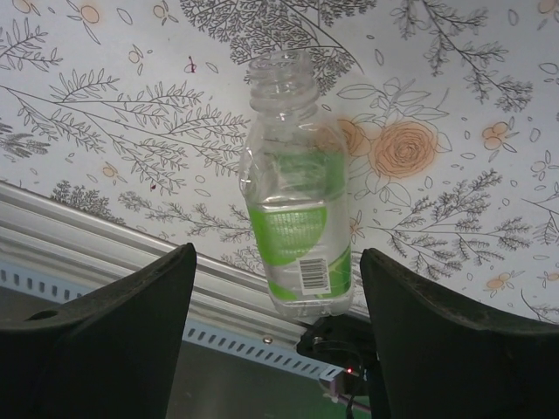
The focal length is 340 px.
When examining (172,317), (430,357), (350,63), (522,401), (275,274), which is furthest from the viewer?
(275,274)

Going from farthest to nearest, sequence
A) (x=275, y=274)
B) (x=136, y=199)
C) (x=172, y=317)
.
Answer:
(x=136, y=199) → (x=275, y=274) → (x=172, y=317)

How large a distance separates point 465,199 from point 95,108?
0.797 feet

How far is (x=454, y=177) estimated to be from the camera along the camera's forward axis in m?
0.220

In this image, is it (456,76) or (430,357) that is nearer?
(430,357)

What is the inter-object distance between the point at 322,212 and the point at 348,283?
0.061m

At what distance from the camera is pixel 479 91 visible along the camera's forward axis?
18.5cm

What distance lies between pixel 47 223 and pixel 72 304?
0.734ft

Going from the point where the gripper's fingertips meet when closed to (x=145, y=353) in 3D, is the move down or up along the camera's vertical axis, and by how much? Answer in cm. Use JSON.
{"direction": "down", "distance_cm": 2.2}

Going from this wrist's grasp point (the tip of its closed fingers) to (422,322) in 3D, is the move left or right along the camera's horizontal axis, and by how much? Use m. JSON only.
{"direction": "right", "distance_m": 0.037}

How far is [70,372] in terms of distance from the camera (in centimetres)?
6.2

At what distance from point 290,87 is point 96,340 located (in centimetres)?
15.8

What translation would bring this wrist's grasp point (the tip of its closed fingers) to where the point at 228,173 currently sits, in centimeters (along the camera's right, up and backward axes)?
(-3.3, 4.2, -7.8)

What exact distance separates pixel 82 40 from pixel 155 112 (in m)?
0.050

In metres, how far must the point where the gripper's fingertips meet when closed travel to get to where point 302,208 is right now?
0.031

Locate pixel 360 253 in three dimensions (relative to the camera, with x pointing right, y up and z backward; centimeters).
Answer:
(6.1, -3.5, -26.7)

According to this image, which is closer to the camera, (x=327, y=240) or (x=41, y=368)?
(x=41, y=368)

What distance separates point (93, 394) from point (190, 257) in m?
0.072

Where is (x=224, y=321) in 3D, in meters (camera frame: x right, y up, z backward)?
(-0.056, -0.111, -0.336)

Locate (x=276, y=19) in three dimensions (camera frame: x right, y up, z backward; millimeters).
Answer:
(-2, 93, -169)

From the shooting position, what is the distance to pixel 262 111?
0.199 metres

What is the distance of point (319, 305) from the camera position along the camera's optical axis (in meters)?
0.217

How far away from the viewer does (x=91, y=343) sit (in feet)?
0.224

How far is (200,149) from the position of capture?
21.7 cm

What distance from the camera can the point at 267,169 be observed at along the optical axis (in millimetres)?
171

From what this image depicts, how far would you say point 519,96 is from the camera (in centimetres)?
18.6
